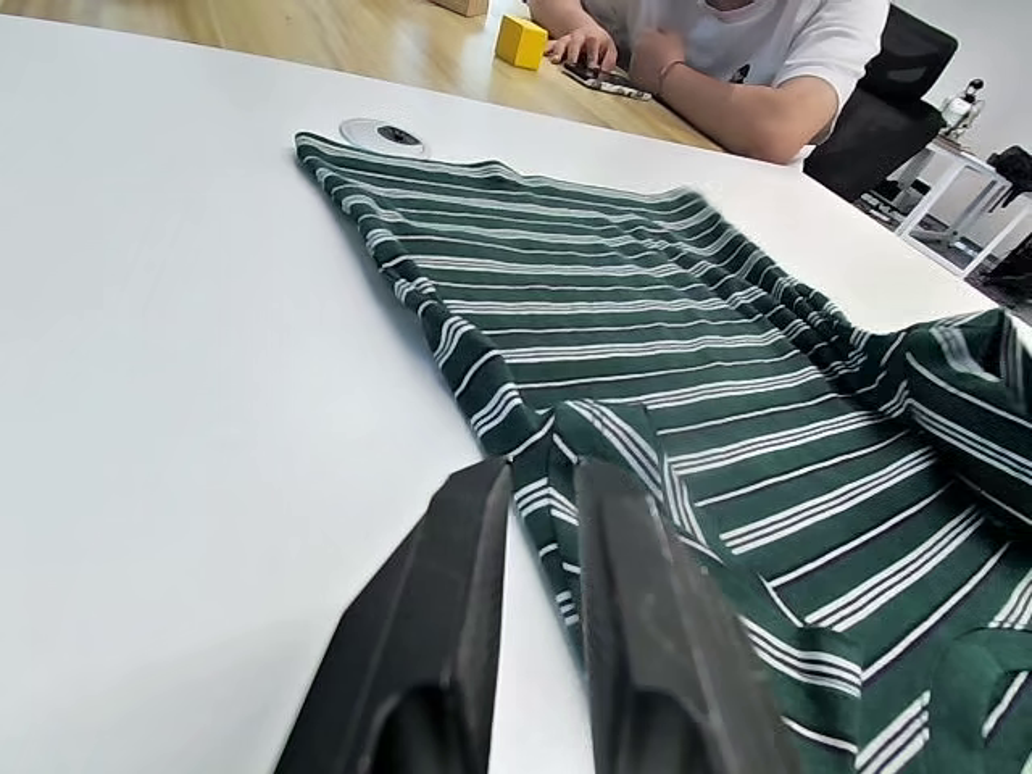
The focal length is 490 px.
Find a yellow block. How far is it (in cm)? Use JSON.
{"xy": [520, 41], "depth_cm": 64.5}
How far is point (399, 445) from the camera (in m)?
0.18
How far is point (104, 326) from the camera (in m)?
0.17
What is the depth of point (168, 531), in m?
0.13
